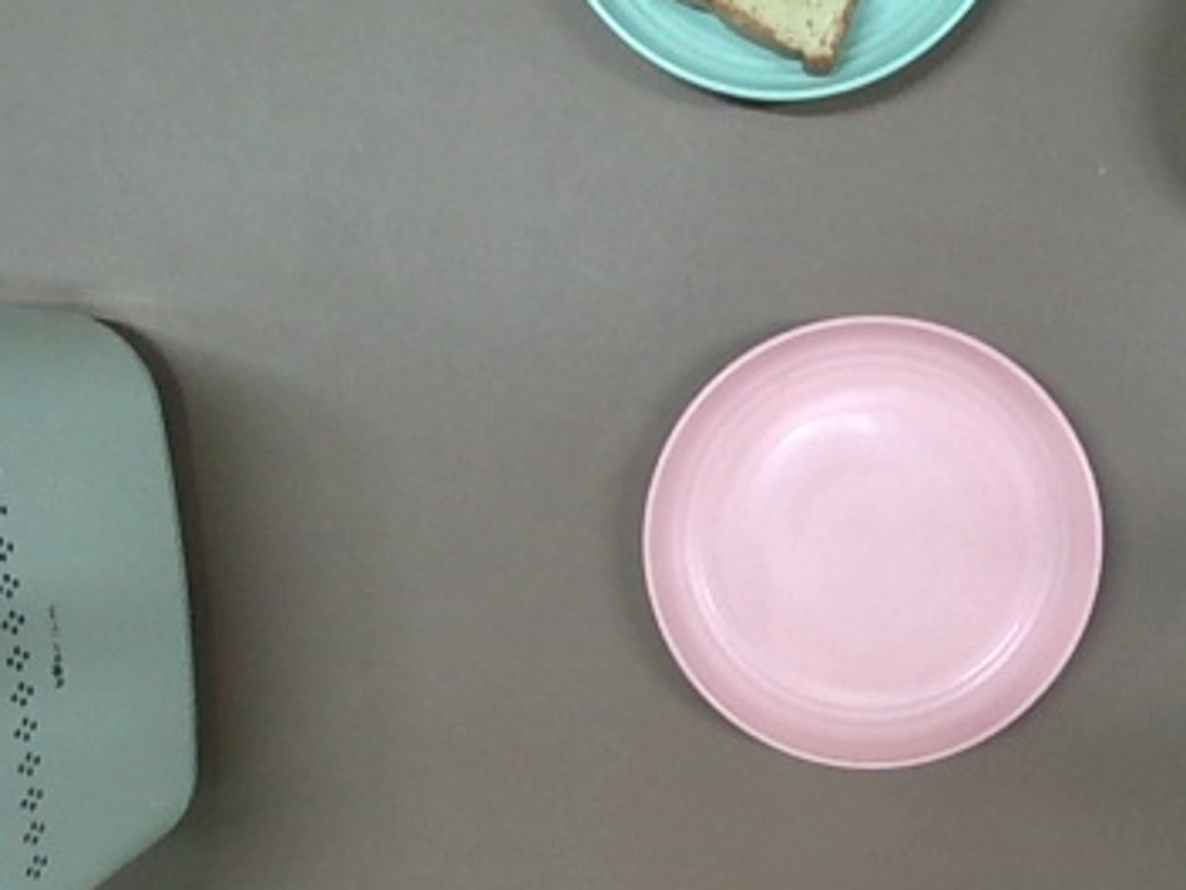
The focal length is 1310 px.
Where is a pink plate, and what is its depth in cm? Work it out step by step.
Position in the image: (875, 512)
Endpoints: (646, 542), (1100, 542)
Size in pixels = 1100 - 646 = 454 px
Real size ~ 20.0 cm
Distance = focal length * real size / size in pixels = 1310 * 20.0 / 454 = 57.7 cm
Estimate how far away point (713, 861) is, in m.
0.620
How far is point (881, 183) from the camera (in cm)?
56.2
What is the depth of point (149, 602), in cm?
55.5
